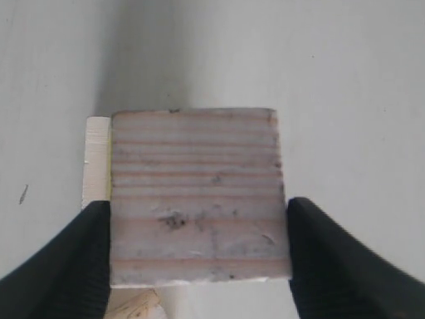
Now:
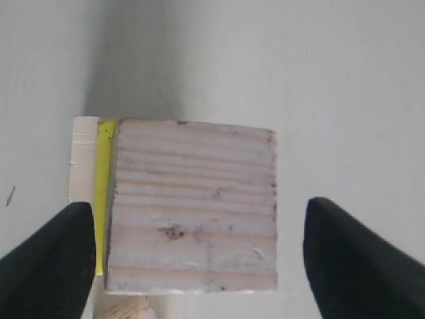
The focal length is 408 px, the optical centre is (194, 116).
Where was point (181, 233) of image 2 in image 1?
[182, 222]
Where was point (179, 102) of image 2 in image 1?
[185, 99]
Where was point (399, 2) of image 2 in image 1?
[404, 0]
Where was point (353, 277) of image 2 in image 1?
on the gripper
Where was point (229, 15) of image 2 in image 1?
[234, 13]
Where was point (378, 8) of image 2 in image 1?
[384, 6]
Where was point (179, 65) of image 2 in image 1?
[185, 62]
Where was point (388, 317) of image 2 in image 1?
on the gripper
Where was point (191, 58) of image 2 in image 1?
[196, 56]
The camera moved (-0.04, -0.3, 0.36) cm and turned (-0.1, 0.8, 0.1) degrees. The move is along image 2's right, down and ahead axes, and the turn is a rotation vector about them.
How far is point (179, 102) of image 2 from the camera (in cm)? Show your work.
In image 1: (185, 99)
Lens distortion: small
With the camera's turn undone = (185, 99) rotated by (0.1, -0.8, -0.1) degrees = (179, 98)
Disparity in y = 98 - 102 = -4 px, too small to triangulate
Depth: about 32.9 cm
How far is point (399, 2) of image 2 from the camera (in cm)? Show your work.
In image 1: (404, 0)
Lens distortion: small
With the camera's turn undone = (404, 0) rotated by (0.1, -0.8, -0.1) degrees = (397, 0)
Disparity in x = 397 - 399 = -2 px, too small to triangulate
Depth: about 39.9 cm
